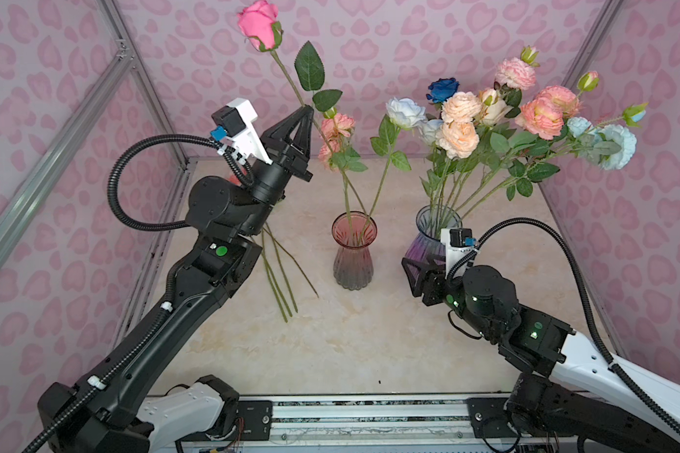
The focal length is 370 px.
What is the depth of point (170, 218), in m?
1.120
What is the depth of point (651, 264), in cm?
81.7
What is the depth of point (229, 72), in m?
1.030
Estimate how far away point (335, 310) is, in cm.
90.3
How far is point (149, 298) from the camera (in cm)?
94.9
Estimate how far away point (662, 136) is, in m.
0.779
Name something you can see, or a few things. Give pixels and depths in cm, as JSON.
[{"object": "dark blue artificial rose", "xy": [439, 90], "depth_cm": 76.1}, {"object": "pink carnation double stem", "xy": [512, 75], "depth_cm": 67.6}, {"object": "peach rose stem", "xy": [458, 138], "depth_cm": 66.6}, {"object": "pink green carnation stem", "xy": [548, 116], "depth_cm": 60.5}, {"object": "diagonal aluminium frame bar", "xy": [117, 69], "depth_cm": 88.6}]
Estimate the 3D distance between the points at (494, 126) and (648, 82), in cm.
41.8
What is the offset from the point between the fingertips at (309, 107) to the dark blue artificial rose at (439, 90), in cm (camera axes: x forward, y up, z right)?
21.4, 8.2, 25.4
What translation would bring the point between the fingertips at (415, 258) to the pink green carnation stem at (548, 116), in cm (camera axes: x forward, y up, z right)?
-14.1, 26.1, 18.9
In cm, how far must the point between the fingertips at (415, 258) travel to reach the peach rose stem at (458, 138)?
25.3
